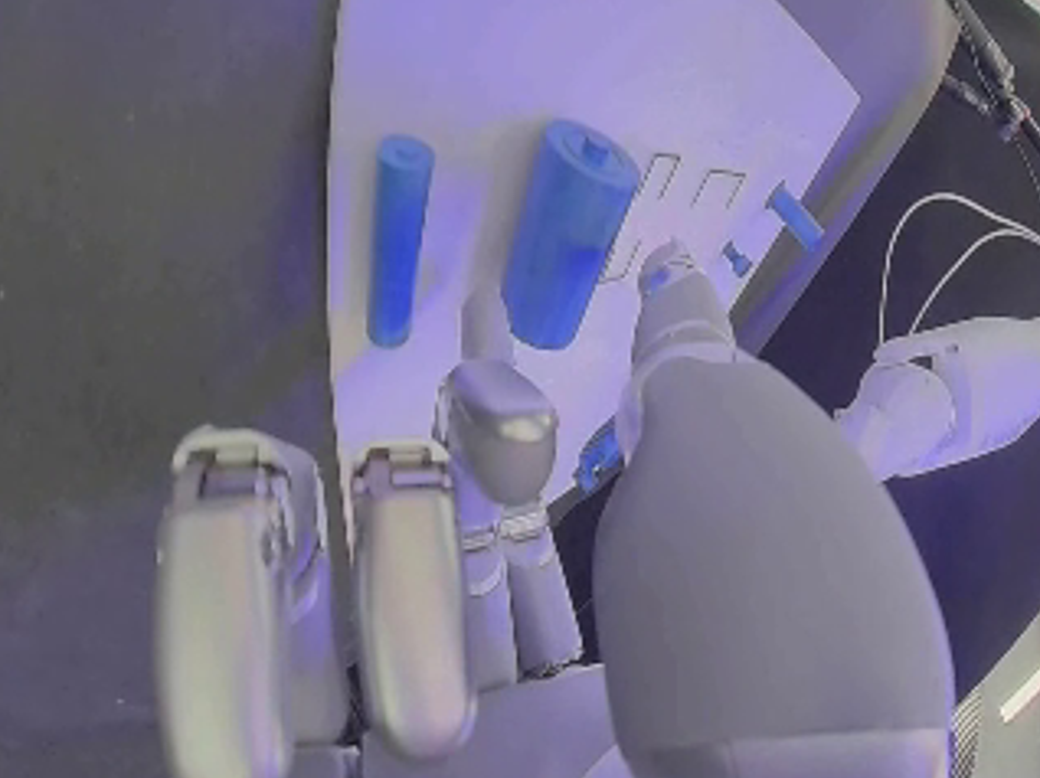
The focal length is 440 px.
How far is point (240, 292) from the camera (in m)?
0.09
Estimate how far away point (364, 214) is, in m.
0.10
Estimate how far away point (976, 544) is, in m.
0.78
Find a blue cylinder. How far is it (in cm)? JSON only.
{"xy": [580, 194], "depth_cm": 12.1}
